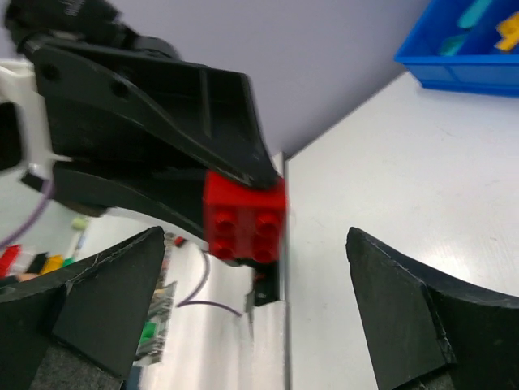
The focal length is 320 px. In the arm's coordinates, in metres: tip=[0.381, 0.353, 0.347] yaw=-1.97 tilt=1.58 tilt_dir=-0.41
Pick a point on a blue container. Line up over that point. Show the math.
Blue container: at (480, 69)
Where the gripper would land: (510, 356)
Error right in the image ≈ 0.125 m (measured parallel to the ground, though from here the point appears left of the landing spot)
Error up in the image ≈ 0.310 m
Image right, in the arm's axes = (cos(yaw), sin(yaw)) = (cos(-1.97), sin(-1.97)) = (-0.389, -0.921)
Image up, in the arm's axes = (-sin(yaw), cos(yaw)) = (0.921, -0.389)
Move = error right · image right + error up · image up = 0.125 · (-0.389, -0.921) + 0.310 · (0.921, -0.389) = (0.237, -0.236) m
New position = tip + move = (0.381, 0.353) + (0.237, -0.236) = (0.618, 0.117) m
Length of the move = √(0.237² + (-0.236)²) = 0.334 m
Lined up before the move (within 0.02 m)? 0.334 ≥ 0.02, so no
